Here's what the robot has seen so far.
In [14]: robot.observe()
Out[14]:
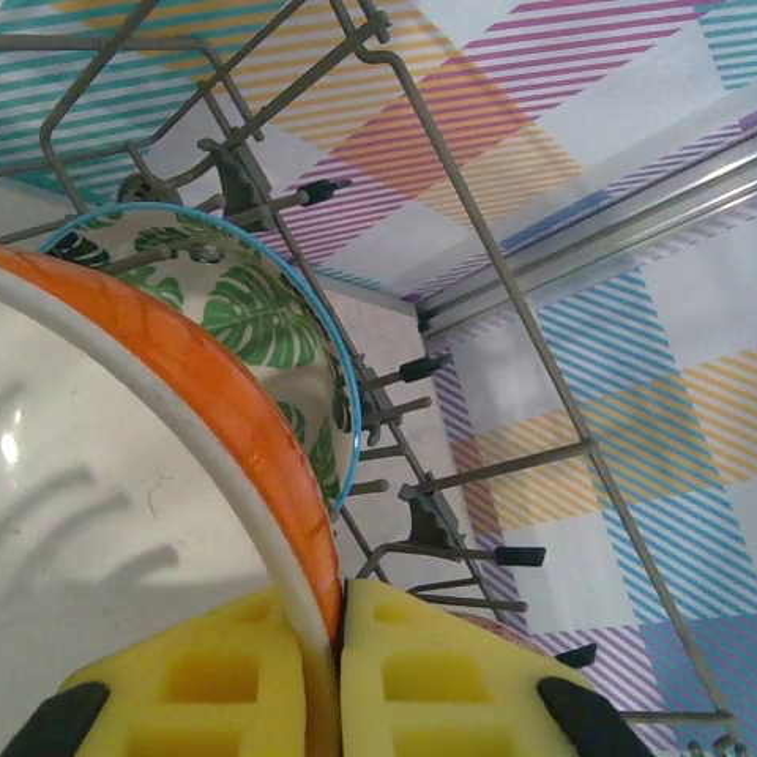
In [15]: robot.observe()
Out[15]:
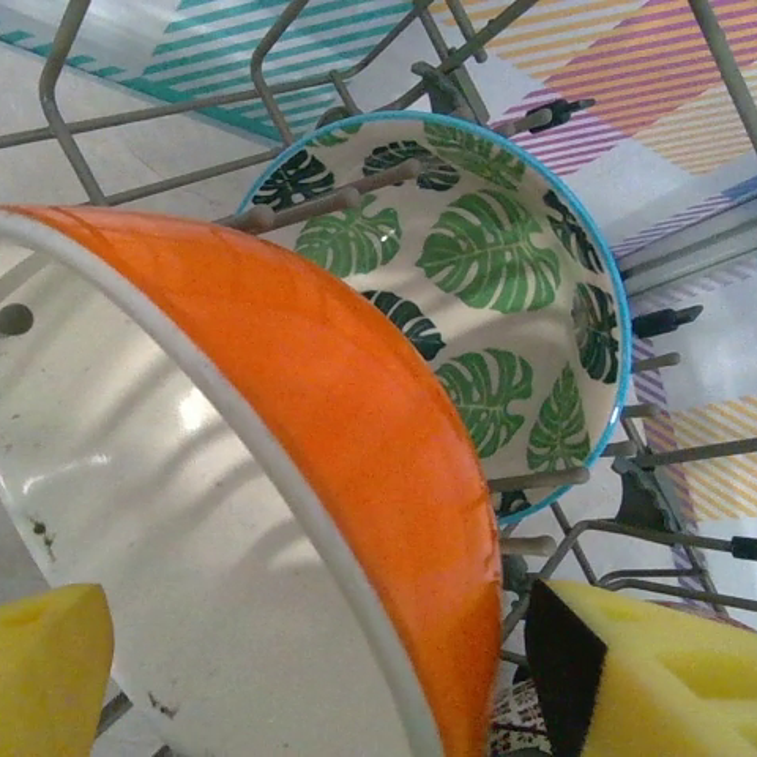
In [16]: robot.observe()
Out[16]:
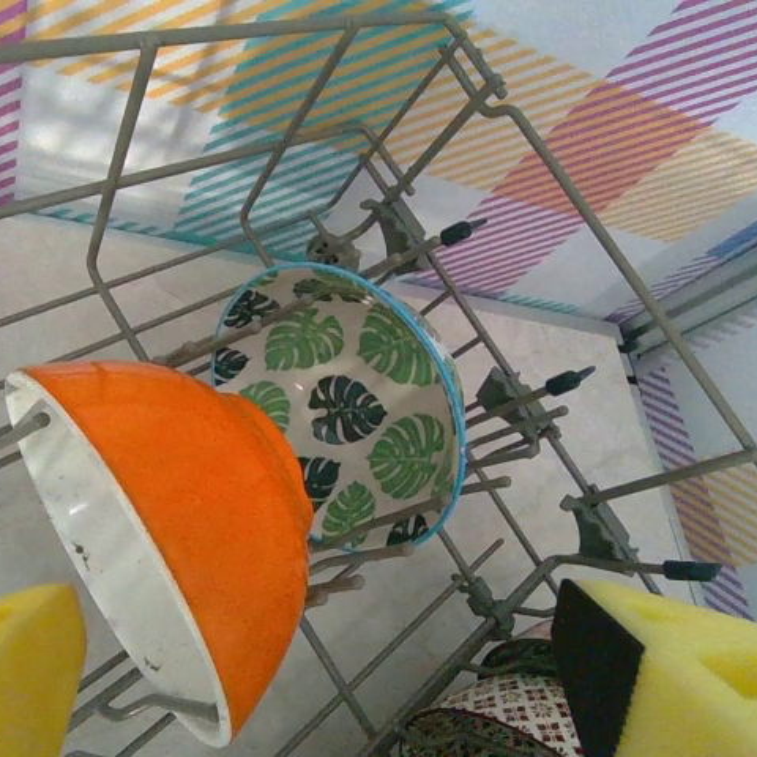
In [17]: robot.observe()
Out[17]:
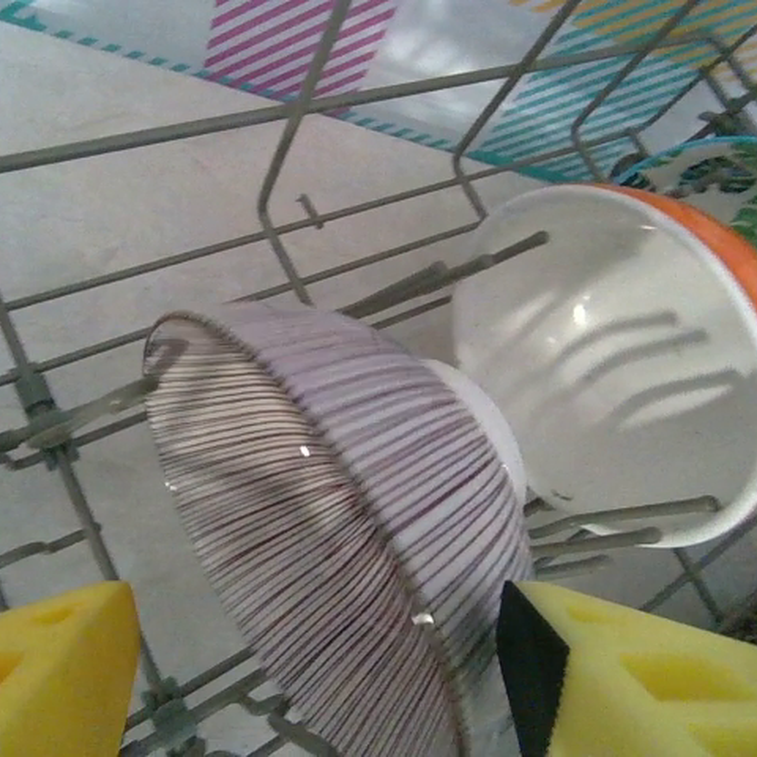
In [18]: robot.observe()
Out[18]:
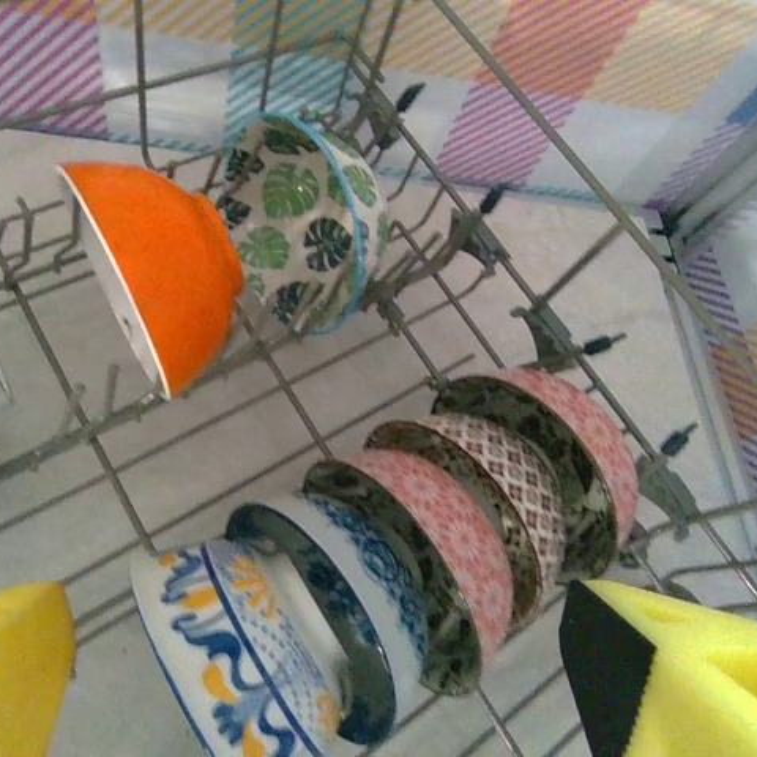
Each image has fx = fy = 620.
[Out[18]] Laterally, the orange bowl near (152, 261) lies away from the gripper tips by 2.5 inches to the left.
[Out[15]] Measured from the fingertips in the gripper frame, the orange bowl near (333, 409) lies 0.1 inches to the right, 1.5 inches up and 0.2 inches back.
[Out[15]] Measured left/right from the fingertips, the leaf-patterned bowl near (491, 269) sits 2.2 inches to the right.
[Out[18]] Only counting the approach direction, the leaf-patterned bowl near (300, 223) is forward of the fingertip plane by 13.0 inches.
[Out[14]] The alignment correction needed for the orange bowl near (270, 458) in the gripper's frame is 0.2 inches to the left and 1.2 inches up.
